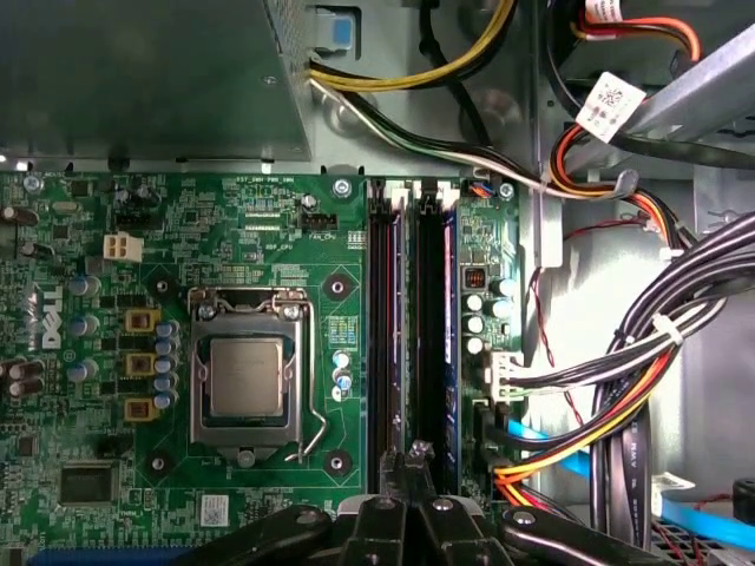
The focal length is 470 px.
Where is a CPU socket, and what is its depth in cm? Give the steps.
Location: (248, 329)
Endpoints: (250, 287), (252, 464)
Apparent size = √((252 − 250)² + (464 − 287)²) = 177 px
Real size ≈ 7.4 cm
Distance from the camera = focal length × real size ÷ apparent size = 470 × 7.4 ÷ 177 = 19.6 cm
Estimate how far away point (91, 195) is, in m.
0.200
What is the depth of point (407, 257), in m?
0.200
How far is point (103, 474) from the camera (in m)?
0.194
